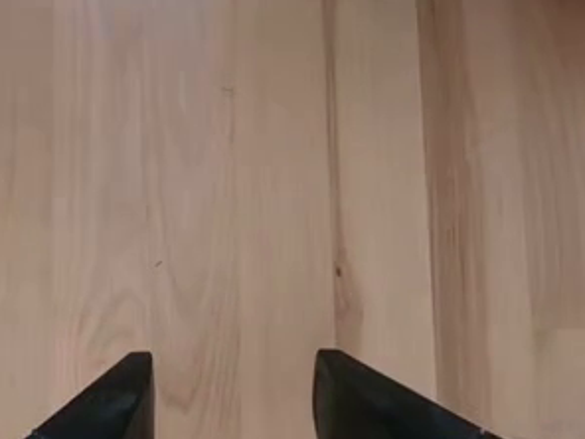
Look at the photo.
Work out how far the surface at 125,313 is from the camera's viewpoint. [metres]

Roughly 0.308 metres from the viewpoint.

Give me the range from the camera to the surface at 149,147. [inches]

The camera is 12.8 inches from the surface at 149,147.

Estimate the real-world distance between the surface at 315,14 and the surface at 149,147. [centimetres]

It's about 11.0 centimetres.

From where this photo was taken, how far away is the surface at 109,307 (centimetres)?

Roughly 30.8 centimetres from the viewpoint.

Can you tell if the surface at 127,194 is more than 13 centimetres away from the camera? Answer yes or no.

yes

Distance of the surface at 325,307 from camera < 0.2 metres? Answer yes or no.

no

